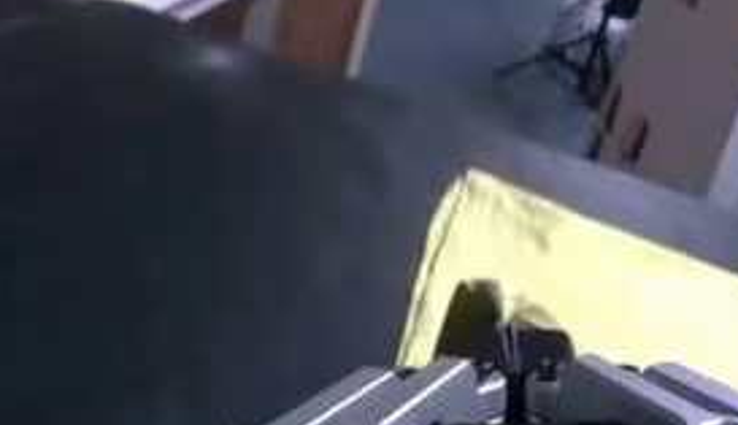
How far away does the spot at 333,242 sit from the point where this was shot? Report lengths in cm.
44.9
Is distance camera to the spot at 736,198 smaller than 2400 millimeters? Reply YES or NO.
YES
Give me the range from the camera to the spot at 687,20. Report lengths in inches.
58.5
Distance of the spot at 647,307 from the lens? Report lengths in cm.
45.8
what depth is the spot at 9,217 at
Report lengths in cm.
39.6
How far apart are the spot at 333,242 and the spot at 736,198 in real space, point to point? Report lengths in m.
0.974
